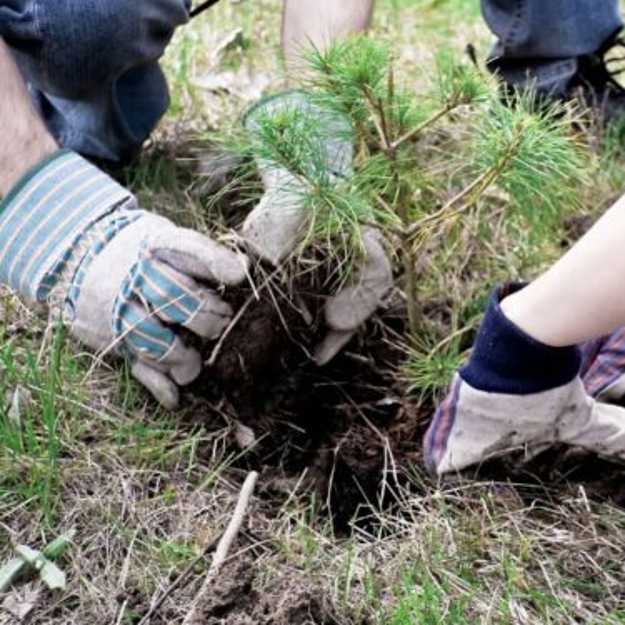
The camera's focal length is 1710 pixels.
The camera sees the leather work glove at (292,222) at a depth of 1.46 m.
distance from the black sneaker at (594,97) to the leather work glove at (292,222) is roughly 0.62 m
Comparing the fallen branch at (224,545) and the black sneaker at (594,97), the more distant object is the black sneaker.
